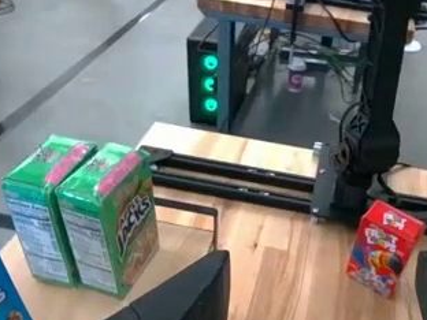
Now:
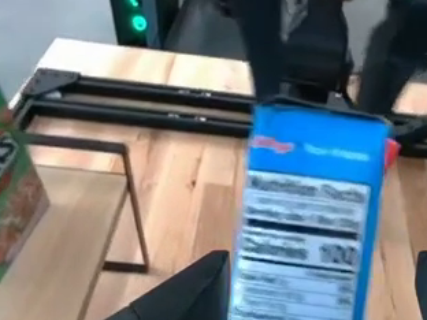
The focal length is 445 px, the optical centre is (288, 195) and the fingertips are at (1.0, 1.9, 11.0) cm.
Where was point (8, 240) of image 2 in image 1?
[134, 268]
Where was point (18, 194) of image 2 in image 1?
[145, 237]
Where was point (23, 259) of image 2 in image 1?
[140, 284]
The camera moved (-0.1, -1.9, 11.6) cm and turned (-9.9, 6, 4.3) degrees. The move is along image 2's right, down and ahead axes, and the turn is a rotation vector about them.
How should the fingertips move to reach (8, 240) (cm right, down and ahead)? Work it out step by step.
Same point in image 1: (134, 268)
Lens distortion: small
Without the rotation = (134, 268) rotated by (9.9, -6, -4.3) degrees = (86, 205)
Disparity in x = 86 - 8 = 78 px
Pixels from centre = 86 - 288 = -202 px
Depth = (focal length · move right - pixels from centre · move ahead) / disparity = (445 · (-0.1) - (-202) · 11.6) / 78 = (-44.5 - (-2343.2)) / 78 = 2298.7 / 78 = 29.5 cm
Right of the camera ≈ -18.8 cm
Down from the camera ≈ 3.0 cm
Offset = (right, down, depth) - fingertips = (-18.8, 3.0, 29.5) - (1.0, 1.9, 11.0) = (-19.8, 1.1, 18.5) cm
Is that point where the fingertips would close? no
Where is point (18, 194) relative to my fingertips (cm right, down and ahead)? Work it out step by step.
Same point in image 1: (145, 237)
Lens distortion: small
Without the rotation = (145, 237) rotated by (9.9, -6, -4.3) degrees = (93, 173)
Disparity in x = 93 - 18 = 75 px
Pixels from centre = 93 - 288 = -195 px
Depth = (focal length · move right - pixels from centre · move ahead) / disparity = (445 · (-0.1) - (-195) · 11.6) / 75 = (-44.5 - (-2262)) / 75 = 2217.5 / 75 = 29.6 cm
Right of the camera ≈ -18.2 cm
Down from the camera ≈ 0.0 cm
Offset = (right, down, depth) - fingertips = (-18.2, 0.0, 29.6) - (1.0, 1.9, 11.0) = (-19.2, -1.9, 18.6) cm
Is that point where the fingertips would close? no
